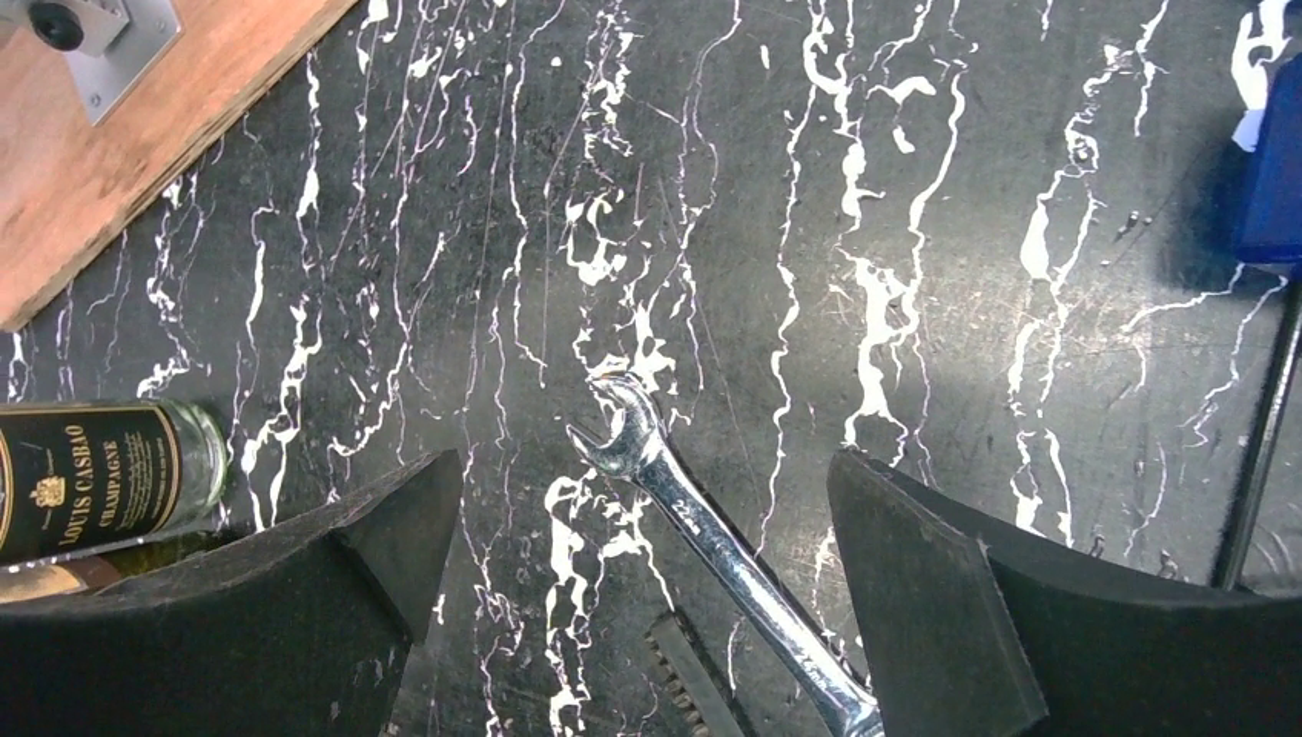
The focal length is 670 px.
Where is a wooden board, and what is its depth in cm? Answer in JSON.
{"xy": [83, 175], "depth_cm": 43.8}
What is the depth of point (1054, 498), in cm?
24.3
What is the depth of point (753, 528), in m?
0.29
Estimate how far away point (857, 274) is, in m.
0.27
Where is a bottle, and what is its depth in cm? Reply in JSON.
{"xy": [111, 467], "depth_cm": 34.6}
